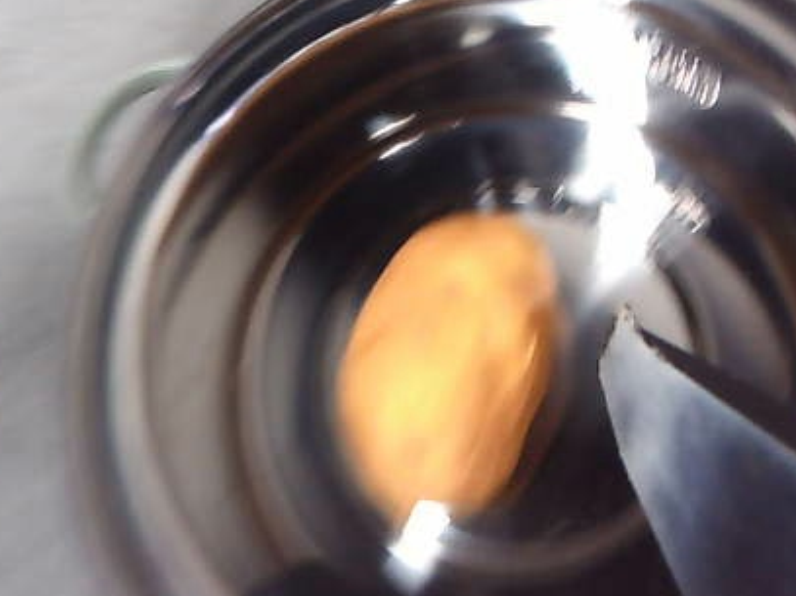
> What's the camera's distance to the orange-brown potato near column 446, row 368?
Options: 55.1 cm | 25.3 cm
25.3 cm
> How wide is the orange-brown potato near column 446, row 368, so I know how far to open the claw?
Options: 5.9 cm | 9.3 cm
5.9 cm
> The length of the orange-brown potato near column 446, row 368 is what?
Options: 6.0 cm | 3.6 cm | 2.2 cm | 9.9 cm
9.9 cm
